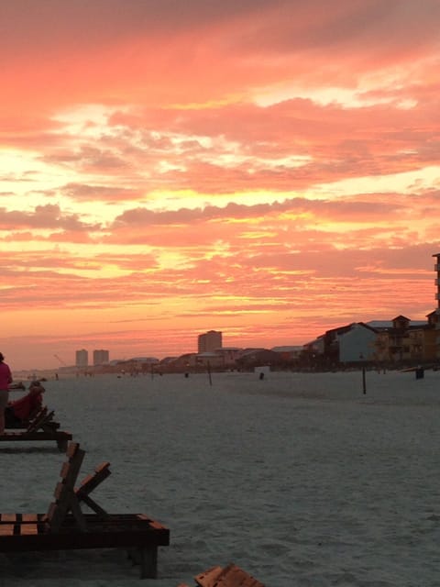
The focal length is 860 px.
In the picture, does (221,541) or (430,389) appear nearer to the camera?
(221,541)

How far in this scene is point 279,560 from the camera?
28.7 ft

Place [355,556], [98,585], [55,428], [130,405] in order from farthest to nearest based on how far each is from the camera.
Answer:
[130,405] → [55,428] → [355,556] → [98,585]

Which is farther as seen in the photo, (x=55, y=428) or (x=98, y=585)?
(x=55, y=428)

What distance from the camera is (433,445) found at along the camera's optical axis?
800 inches

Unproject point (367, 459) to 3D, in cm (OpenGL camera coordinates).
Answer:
(299, -337, -1747)

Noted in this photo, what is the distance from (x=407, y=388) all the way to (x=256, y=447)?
146 ft

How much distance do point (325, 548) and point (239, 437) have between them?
13345 millimetres

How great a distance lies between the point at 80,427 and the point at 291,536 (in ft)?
61.7

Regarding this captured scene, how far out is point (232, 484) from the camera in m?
13.9

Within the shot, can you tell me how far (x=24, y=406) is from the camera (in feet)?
65.6

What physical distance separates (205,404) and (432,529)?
3453 centimetres

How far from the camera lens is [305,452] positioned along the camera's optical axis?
18750mm

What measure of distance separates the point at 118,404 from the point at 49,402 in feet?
31.2

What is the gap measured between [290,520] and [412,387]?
54390mm

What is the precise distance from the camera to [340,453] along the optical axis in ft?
60.8

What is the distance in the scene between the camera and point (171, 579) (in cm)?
795

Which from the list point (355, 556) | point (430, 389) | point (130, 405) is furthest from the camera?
point (430, 389)

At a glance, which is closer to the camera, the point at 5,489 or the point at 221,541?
the point at 221,541

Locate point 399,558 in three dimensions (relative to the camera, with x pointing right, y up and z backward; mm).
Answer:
(1860, -2744, -8906)

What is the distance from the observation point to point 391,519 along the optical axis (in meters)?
10.9

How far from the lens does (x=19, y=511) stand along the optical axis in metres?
11.1

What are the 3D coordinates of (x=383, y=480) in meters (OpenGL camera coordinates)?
(2.75, -3.13, -14.41)
